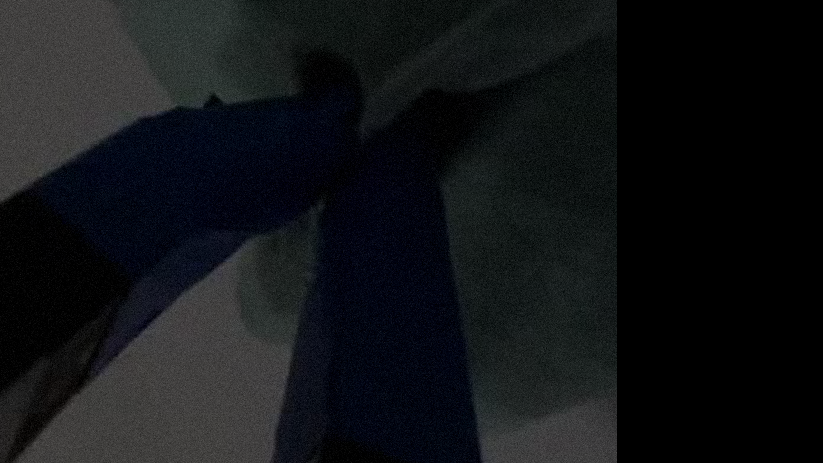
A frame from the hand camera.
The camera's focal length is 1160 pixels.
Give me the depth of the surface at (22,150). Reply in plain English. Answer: 215 mm, roughly.
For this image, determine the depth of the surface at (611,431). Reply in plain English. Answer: The depth is 154 mm.
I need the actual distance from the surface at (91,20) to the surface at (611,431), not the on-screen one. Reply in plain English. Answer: About 101 mm, straight-line.
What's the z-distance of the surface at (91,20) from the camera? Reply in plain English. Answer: Depth: 184 mm.
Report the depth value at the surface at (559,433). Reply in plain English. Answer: 161 mm from the camera.
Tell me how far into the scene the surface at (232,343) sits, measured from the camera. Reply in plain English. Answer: Maybe 200 mm.
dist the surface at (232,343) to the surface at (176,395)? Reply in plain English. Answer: It's about 25 mm.
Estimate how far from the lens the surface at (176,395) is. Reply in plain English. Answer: About 219 mm.
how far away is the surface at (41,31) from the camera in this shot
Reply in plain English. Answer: I'd say 194 mm.
